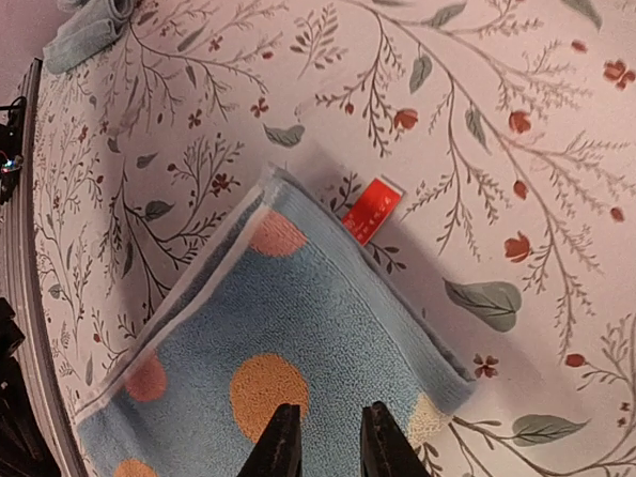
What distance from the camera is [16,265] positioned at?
35.6 cm

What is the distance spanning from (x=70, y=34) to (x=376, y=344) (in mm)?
480

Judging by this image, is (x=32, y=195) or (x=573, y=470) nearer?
(x=573, y=470)

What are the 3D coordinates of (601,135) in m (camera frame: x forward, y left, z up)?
(0.119, -0.122, 0.044)

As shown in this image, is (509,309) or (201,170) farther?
(201,170)

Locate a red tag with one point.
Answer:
(372,211)

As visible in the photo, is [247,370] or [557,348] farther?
[247,370]

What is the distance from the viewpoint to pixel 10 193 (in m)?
0.405

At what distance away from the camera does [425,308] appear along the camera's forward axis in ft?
0.476

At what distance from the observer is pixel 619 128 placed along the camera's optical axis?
0.115 meters

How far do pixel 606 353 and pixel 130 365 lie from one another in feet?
0.824

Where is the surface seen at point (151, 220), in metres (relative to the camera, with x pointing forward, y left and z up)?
(0.230, 0.113, 0.012)

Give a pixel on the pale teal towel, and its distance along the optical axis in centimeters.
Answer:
[94, 6], 30.1 centimeters

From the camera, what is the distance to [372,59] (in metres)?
0.174

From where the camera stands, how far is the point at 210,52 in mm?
234

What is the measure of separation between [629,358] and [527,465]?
0.197 ft

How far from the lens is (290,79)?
196mm

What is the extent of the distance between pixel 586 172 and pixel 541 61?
58 millimetres

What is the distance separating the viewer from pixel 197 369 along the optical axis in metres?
0.175
